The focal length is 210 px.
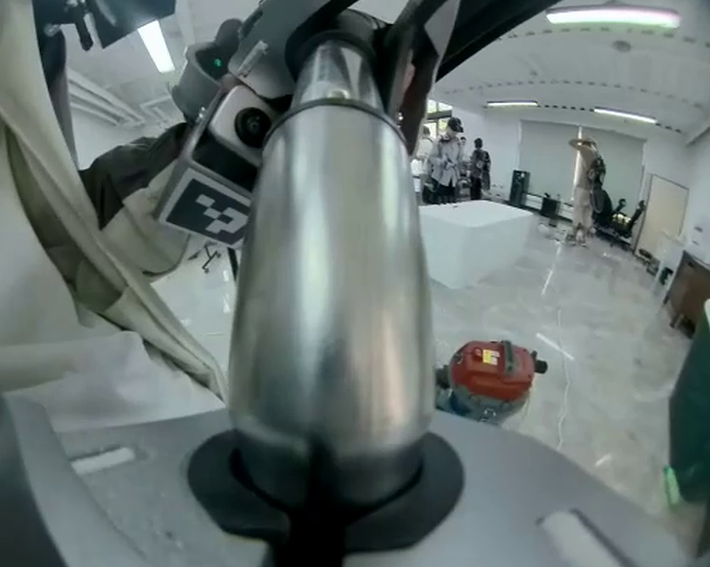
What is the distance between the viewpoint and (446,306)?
1630 mm

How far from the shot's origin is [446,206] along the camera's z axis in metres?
2.23

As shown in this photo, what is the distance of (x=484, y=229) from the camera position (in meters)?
1.69

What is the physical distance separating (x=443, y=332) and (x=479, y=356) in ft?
2.40

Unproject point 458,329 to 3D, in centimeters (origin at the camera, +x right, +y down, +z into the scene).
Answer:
(71.6, 31.3, 140.0)

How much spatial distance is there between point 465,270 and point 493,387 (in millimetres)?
1349

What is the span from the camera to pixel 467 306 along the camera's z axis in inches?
63.50

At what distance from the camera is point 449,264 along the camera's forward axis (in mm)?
1792

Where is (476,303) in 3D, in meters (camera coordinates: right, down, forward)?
(0.994, 0.163, 1.637)

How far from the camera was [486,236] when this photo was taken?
174.3 centimetres

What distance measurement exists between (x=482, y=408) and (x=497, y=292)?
58.16 inches

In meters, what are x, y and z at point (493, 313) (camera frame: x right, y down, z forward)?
(1.075, 0.230, 1.513)

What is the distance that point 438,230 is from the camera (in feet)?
5.88

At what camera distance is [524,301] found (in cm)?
162.9

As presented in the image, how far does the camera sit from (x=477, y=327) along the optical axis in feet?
4.60
